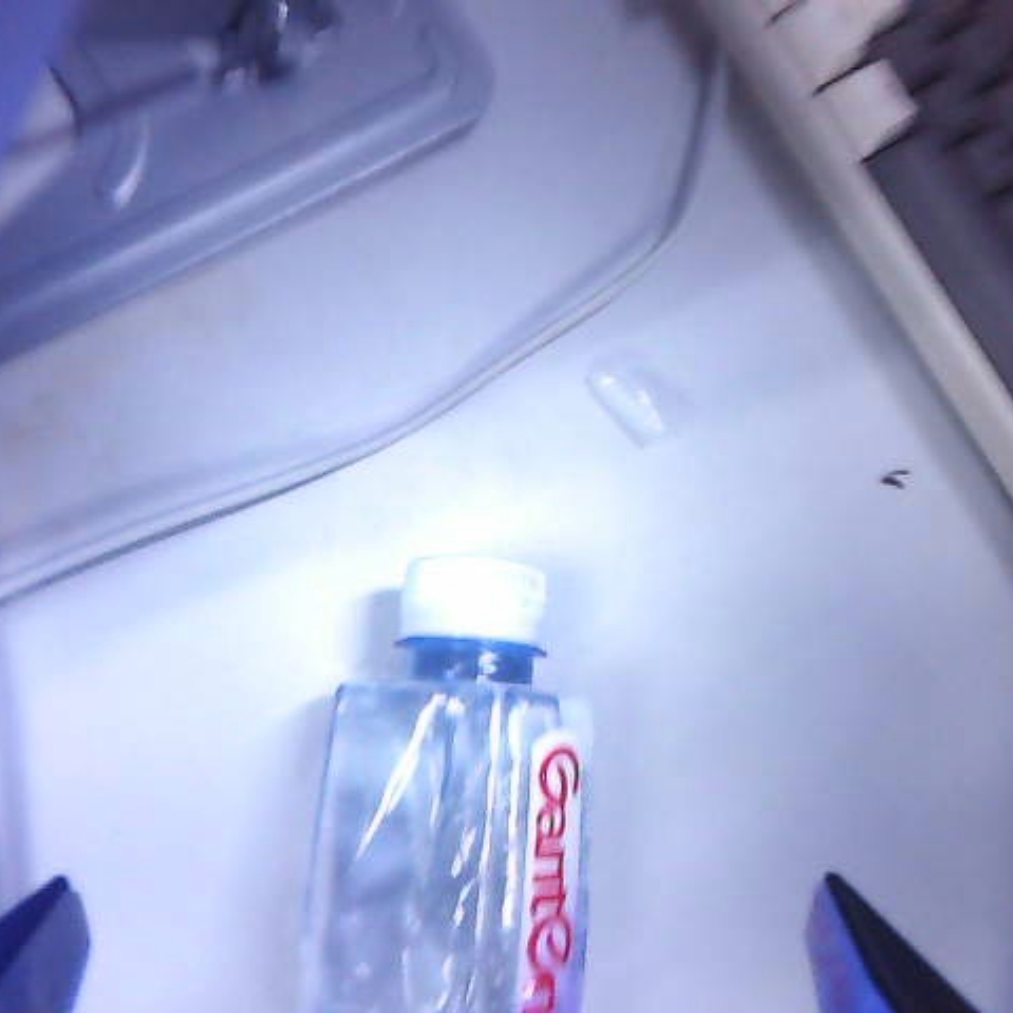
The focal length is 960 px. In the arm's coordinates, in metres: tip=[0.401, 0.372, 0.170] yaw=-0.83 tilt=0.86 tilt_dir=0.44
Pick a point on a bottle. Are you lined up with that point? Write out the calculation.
Bottle: at (452, 824)
Spot straight below the gripper: (329, 814)
Offset right in the image ≈ 0.021 m
Offset up in the image ≈ 0.000 m
Image right, in the arm's axes = (cos(yaw), sin(yaw)) = (cos(-0.83), sin(-0.83)) = (0.675, -0.738)
Image up, in the arm's axes = (-sin(yaw), cos(yaw)) = (0.738, 0.675)
Move = offset right × image right + offset up × image up = 0.021 × (0.675, -0.738) + 0.000 × (0.738, 0.675) = (0.014, -0.015) m
Goal = tip + move = (0.401, 0.372) + (0.014, -0.015) = (0.415, 0.357) m
Length of the move = √(0.014² + (-0.015)²) = 0.021 m
Lined up (within 0.02 m)? 0.021 ≥ 0.02, so no
